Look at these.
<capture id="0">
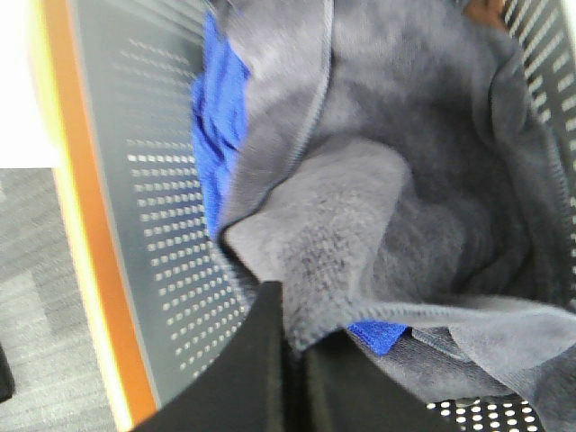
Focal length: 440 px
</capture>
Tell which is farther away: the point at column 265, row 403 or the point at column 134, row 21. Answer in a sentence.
The point at column 134, row 21 is further.

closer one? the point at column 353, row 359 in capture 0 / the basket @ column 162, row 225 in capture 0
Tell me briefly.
Going with the point at column 353, row 359 in capture 0.

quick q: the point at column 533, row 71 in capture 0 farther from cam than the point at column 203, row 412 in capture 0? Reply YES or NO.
YES

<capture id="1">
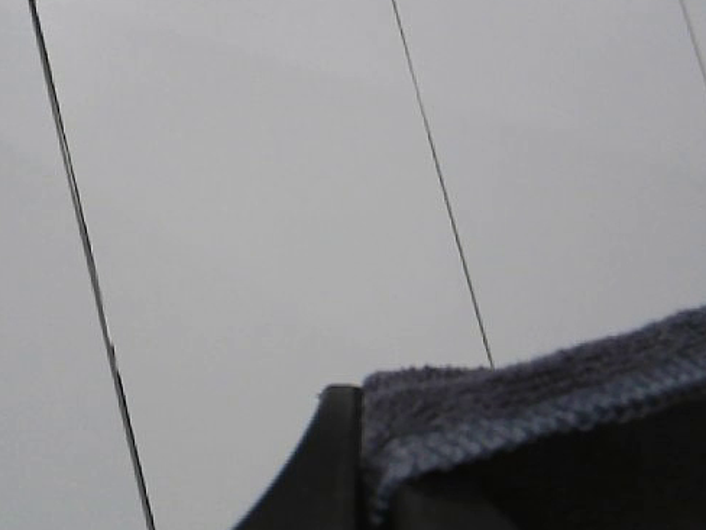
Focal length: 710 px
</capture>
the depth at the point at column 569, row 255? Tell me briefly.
Around 89.3 centimetres.

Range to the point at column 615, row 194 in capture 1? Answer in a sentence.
I'd estimate 91.3 centimetres.

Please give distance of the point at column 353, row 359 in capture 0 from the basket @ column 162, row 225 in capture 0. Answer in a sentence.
It's about 25.7 centimetres.

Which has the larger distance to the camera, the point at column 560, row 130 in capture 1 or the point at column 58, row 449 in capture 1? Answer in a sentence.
My answer is the point at column 560, row 130 in capture 1.

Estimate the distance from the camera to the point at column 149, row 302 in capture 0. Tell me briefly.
Roughly 28.7 centimetres.

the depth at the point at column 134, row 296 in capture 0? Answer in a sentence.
That's 27.7 centimetres.

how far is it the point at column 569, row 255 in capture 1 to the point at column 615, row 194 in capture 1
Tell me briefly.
10.4 centimetres or so.

